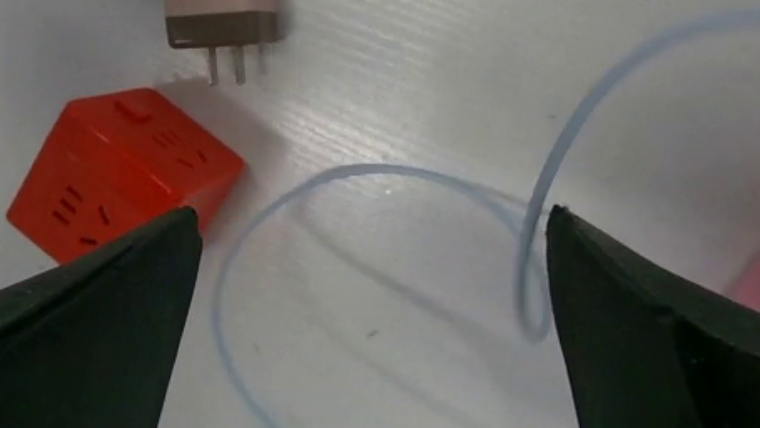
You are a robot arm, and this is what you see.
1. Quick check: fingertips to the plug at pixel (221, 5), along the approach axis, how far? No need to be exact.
125 millimetres.
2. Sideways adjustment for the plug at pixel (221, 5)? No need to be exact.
Left: 63 millimetres.
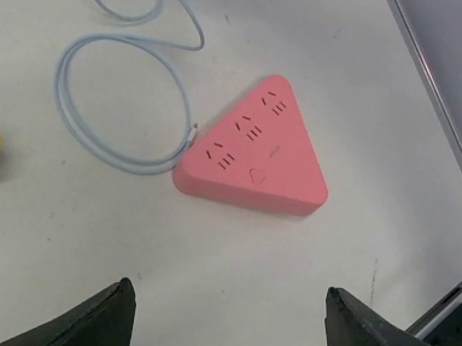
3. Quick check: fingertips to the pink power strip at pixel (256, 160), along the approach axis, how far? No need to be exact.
228 millimetres.
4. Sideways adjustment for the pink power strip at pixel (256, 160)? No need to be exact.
Right: 10 millimetres.
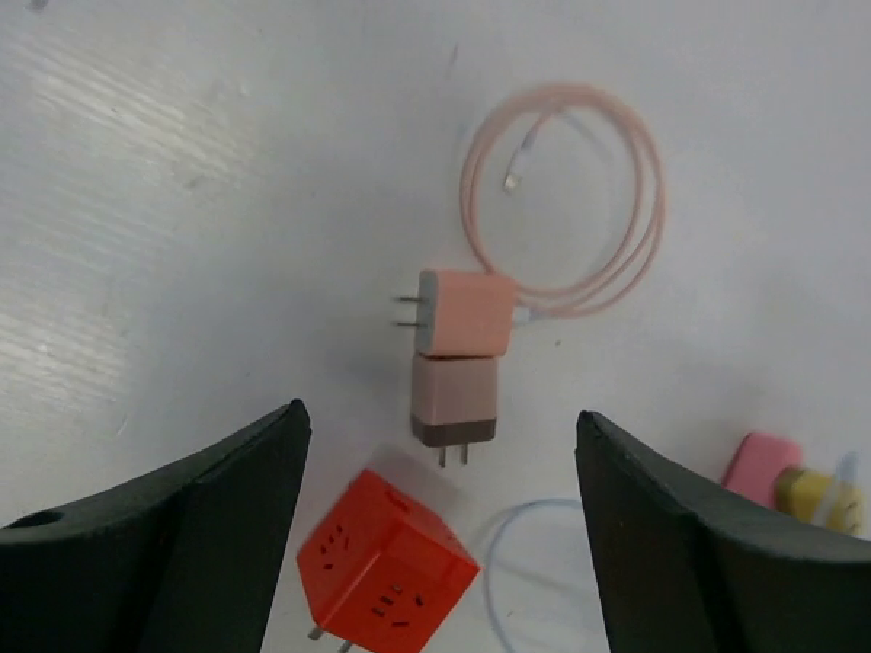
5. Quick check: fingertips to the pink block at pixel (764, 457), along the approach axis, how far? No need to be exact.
125 millimetres.
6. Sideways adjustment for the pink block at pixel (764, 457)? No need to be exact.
Right: 224 millimetres.
